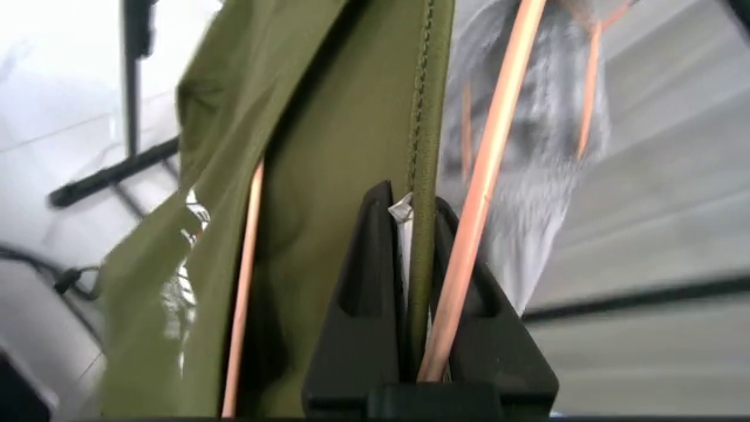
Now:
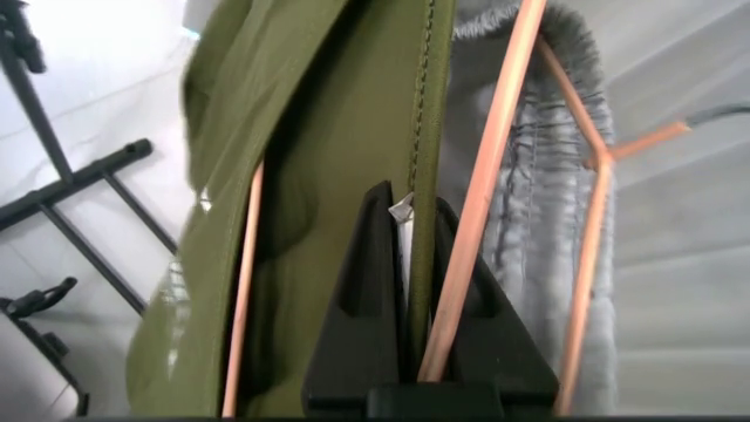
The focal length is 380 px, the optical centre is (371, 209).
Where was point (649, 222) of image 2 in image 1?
[634, 190]
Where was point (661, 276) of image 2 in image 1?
[646, 238]
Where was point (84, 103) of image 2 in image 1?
[143, 98]
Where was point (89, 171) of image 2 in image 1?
[148, 155]
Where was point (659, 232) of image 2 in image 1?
[642, 199]
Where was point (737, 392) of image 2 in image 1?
[714, 339]
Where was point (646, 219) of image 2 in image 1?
[631, 188]
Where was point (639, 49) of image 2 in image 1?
[619, 46]
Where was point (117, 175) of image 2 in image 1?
[171, 160]
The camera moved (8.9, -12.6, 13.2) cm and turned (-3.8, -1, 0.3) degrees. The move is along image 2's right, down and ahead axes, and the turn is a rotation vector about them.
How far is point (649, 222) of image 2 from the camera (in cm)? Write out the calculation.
In image 1: (634, 190)
Lens distortion: small
With the camera's turn undone = (634, 190) rotated by (3.8, 1, -0.3) degrees = (645, 163)
Disparity in y = 163 - 222 = -59 px
Pixels from centre = 163 - 209 = -46 px
Depth = (focal length * move down - pixels from centre * move ahead) / disparity = (380 * (-12.6) - (-46) * 13.2) / (-59) = (-4788 - (-607.2)) / (-59) = -4180.8 / (-59) = 70.9 cm
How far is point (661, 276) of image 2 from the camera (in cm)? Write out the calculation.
In image 1: (646, 238)
Lens distortion: too large to triangulate
Estimated depth: about 73.8 cm
